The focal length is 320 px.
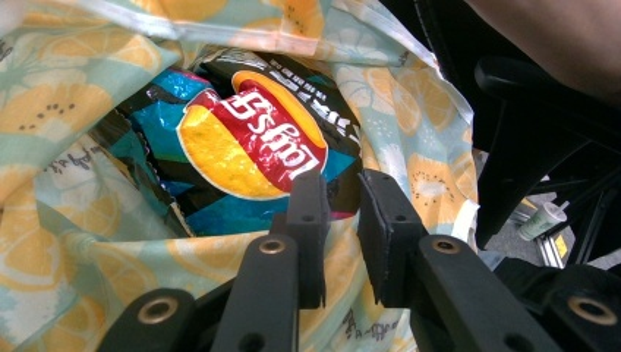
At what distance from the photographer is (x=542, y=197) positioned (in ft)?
4.275

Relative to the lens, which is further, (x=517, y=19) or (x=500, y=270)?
(x=500, y=270)

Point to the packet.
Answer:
(242, 138)

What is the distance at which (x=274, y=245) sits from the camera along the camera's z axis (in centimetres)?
7.2

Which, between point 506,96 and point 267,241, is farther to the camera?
point 506,96

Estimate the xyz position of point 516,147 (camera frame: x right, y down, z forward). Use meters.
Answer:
(0.264, -0.037, 0.406)

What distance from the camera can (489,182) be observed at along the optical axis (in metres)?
0.448

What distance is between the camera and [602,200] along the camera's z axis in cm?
109.7

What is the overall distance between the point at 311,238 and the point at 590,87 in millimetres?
377

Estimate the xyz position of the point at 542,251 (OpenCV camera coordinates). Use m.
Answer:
(0.926, 0.300, 1.259)

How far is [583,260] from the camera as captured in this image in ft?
3.613

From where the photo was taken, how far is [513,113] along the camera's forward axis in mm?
385

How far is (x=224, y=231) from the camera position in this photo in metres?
0.112

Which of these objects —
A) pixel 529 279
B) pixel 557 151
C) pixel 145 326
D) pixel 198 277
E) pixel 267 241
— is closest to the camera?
pixel 145 326

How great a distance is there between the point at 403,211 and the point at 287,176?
0.162 feet

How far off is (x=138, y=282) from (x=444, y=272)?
82 millimetres

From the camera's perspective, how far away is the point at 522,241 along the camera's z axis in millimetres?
1268

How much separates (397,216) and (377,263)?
14mm
